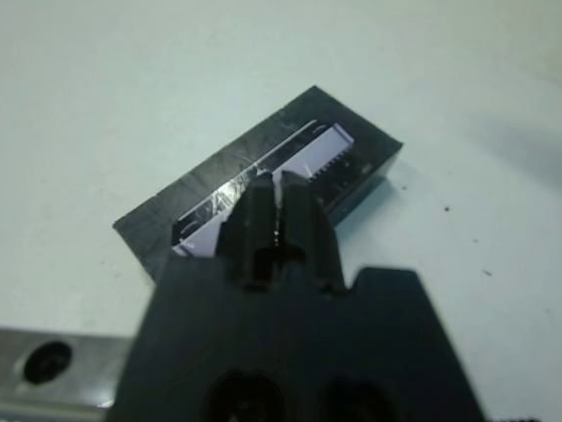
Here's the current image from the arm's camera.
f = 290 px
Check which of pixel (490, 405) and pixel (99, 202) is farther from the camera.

pixel (99, 202)

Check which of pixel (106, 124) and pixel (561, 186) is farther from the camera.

pixel (106, 124)

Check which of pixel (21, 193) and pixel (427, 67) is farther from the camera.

pixel (427, 67)

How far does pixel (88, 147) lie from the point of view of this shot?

16.2 cm

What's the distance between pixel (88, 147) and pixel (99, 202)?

4.2 cm

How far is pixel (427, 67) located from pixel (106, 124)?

19.5 cm

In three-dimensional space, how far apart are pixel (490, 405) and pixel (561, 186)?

10.1 cm

